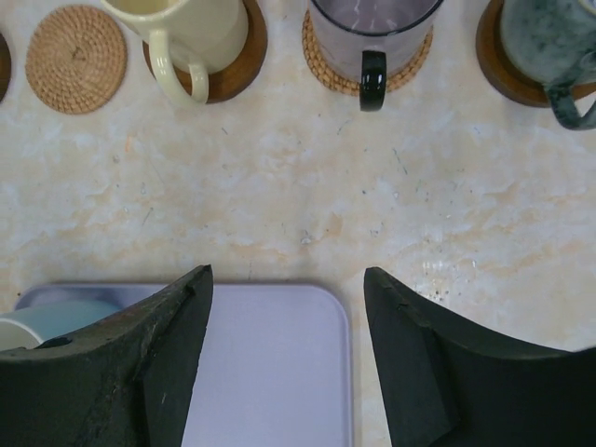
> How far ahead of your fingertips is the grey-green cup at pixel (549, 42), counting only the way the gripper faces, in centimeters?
Approx. 14.9 cm
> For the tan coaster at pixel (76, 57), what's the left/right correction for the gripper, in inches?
Left: 7.7 in
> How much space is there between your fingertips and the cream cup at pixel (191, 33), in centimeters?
Approx. 18.8 cm
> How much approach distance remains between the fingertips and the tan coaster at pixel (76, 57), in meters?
Approx. 0.248 m
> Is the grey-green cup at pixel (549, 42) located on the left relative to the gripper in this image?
No
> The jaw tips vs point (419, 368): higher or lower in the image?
Higher
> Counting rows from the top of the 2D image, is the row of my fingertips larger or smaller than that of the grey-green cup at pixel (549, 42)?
Larger
